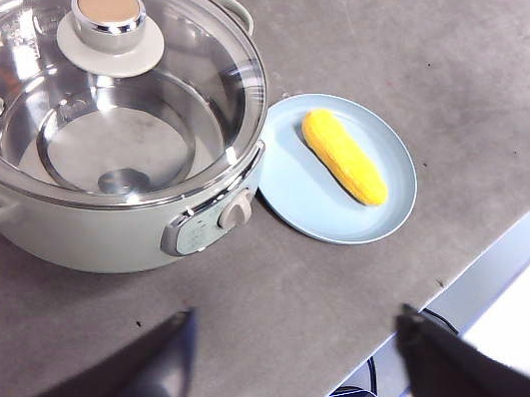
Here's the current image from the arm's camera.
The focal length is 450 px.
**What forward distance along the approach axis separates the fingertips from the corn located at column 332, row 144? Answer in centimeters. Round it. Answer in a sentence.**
Looking down the gripper's axis, the fingertips are behind the corn located at column 332, row 144 by 39 cm.

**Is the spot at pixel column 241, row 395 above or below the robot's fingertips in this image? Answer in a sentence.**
In the image, the spot at pixel column 241, row 395 is below the robot's fingertips.

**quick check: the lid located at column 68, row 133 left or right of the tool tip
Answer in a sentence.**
Aligning the TCP with the lid located at column 68, row 133 requires a shift to the left.

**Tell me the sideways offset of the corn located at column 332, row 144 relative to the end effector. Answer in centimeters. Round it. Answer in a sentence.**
With respect to the gripper tips, the lateral displacement of the corn located at column 332, row 144 is 4 cm to the right.

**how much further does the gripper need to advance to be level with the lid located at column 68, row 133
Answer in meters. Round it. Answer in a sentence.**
Moving straight along its axis, the tool tip reaches the level of the lid located at column 68, row 133 after 0.32 m.

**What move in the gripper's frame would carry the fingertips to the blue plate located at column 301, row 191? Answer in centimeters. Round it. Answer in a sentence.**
The fingertips will meet the blue plate located at column 301, row 191 after a gripper-frame move of 1 cm to the right, 7 cm down and 37 cm forward.

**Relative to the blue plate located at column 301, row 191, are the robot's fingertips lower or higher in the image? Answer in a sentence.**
In the image, the robot's fingertips appear lower than the blue plate located at column 301, row 191.

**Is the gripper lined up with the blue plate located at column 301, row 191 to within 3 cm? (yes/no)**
no

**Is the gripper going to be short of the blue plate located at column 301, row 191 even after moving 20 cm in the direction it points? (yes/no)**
yes

